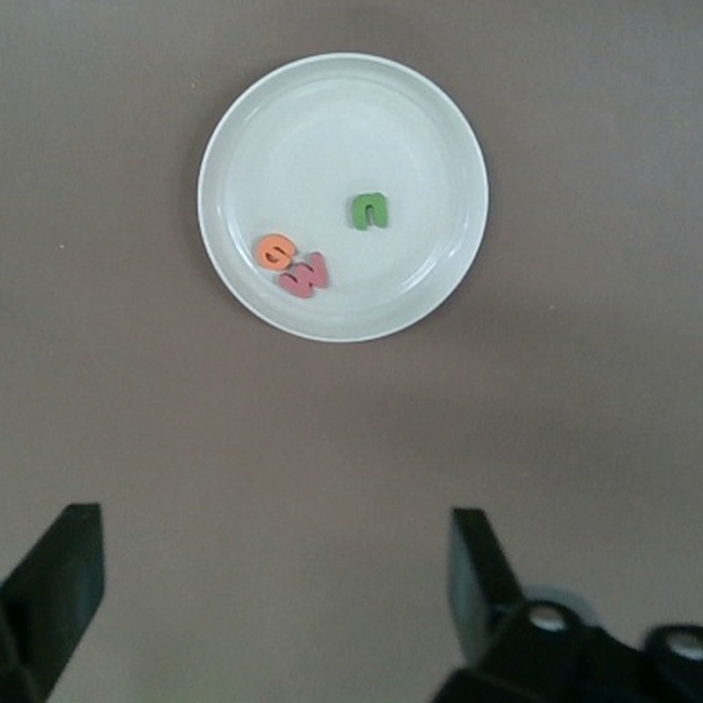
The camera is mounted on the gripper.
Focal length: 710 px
For alignment with the beige plate near x=424, y=138, is a left correction of the hand required? Write 1 for yes and 0 for no.
=> 0
Estimate depth: the beige plate near x=424, y=138.
=> It's about 48.5 cm away.
Find the gripper-frame vertical offset from the pointing axis to the beige plate near x=424, y=138.
=> Looks like 11.7 cm up.
